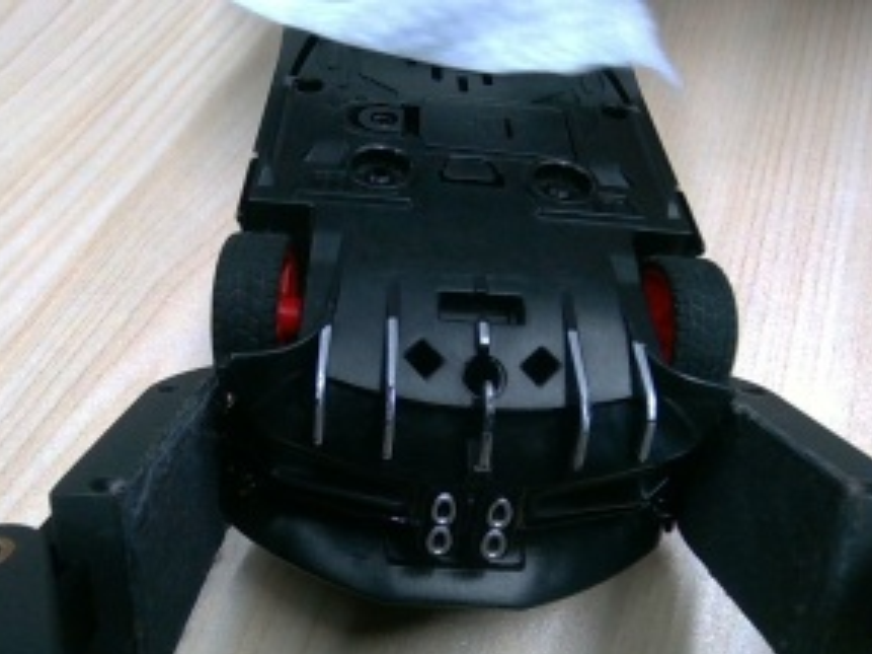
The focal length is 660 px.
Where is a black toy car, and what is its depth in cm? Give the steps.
Pixel: (475, 311)
Edges: (213, 303), (729, 360)
Apparent span = sqrt((729 - 213)**2 + (360 - 303)**2) = 519 px
Physical span ~ 6.5 cm
Depth = focal length * physical span / apparent span = 660 * 6.5 / 519 = 8.3 cm
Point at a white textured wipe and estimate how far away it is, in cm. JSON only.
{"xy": [493, 38], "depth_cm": 11.6}
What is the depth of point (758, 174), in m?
0.146
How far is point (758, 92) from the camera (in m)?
0.159
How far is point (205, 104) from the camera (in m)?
0.168
